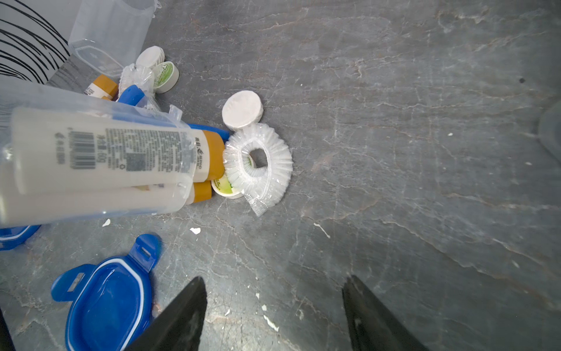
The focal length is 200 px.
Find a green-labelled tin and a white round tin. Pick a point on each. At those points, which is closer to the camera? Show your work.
Green-labelled tin: pixel (224, 185), depth ≈ 17.8 cm
White round tin: pixel (242, 109), depth ≈ 20.5 cm
Comparison: 17.8 < 20.5
Closer: green-labelled tin
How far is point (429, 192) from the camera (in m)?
0.145
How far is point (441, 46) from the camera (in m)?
0.182
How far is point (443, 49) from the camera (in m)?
0.181
